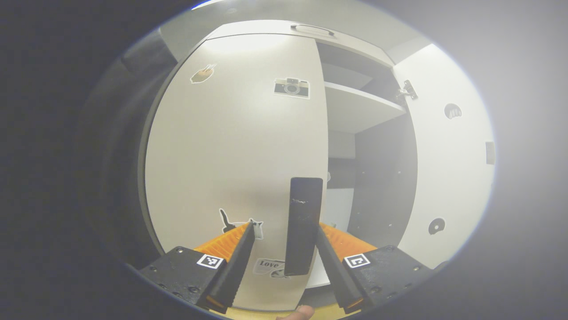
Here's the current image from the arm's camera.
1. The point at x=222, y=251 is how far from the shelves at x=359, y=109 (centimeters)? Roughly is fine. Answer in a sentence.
Measured in 3D, the distance from the shelves at x=359, y=109 to the point at x=222, y=251 is 38 cm.
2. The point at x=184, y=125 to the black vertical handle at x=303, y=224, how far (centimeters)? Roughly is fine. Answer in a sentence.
The distance of the point at x=184, y=125 from the black vertical handle at x=303, y=224 is about 20 cm.
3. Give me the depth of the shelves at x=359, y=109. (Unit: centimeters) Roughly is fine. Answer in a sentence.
From the lens, the shelves at x=359, y=109 is about 29 cm away.
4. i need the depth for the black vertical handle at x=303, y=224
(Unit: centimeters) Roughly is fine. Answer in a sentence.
In camera coordinates, the black vertical handle at x=303, y=224 has a depth of 13 cm.
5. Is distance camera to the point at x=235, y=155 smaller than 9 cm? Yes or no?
No.
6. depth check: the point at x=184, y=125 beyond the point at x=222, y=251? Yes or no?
Yes.
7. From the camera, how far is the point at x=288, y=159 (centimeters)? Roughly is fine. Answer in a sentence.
The point at x=288, y=159 sits 16 cm from the camera.
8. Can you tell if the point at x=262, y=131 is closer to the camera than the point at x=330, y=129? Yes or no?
Yes.
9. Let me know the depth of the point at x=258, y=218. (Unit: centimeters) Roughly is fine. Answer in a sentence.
From the lens, the point at x=258, y=218 is about 16 cm away.
